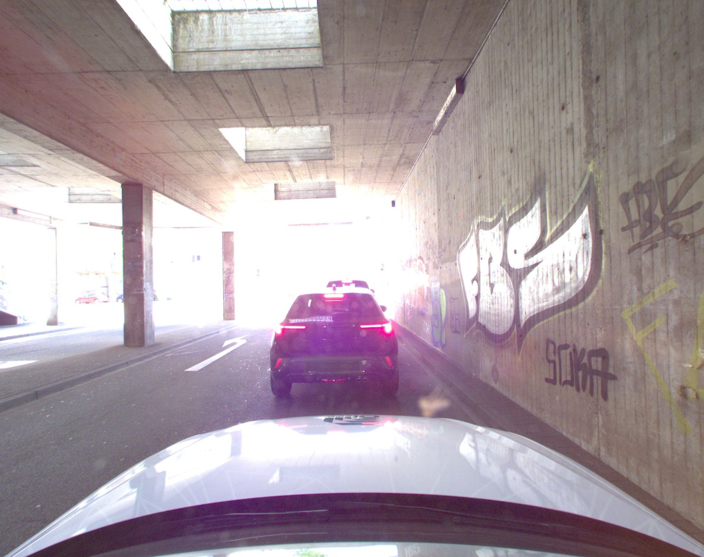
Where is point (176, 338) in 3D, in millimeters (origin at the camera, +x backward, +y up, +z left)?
(-10005, -1749, 5196)

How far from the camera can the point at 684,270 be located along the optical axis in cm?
211

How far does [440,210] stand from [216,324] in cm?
1011

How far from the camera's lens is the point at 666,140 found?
222 cm

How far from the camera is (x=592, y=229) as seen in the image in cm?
283

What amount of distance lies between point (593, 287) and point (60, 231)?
66.8 feet

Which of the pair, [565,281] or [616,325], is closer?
[616,325]

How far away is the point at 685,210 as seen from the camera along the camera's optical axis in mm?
2079

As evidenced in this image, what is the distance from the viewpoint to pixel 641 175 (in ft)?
7.87

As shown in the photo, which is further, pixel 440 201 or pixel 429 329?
pixel 429 329

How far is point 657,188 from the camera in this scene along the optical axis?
89.2 inches

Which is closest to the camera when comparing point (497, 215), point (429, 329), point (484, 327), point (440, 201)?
point (497, 215)

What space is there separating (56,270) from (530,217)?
63.5 ft

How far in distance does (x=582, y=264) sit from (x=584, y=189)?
2.05 ft

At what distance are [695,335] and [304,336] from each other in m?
3.60

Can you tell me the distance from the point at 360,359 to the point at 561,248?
8.37 ft

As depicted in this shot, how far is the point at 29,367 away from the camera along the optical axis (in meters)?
6.78

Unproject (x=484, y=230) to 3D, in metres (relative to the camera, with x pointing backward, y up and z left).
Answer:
(-5.07, 0.70, -1.95)

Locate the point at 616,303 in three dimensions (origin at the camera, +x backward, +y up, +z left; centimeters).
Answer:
(-261, -19, -200)

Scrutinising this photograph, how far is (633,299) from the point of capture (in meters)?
2.45

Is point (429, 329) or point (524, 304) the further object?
point (429, 329)

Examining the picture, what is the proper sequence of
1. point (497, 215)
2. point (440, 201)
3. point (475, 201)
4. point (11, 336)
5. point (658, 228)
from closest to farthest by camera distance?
point (658, 228)
point (497, 215)
point (475, 201)
point (440, 201)
point (11, 336)

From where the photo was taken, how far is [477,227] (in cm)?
528
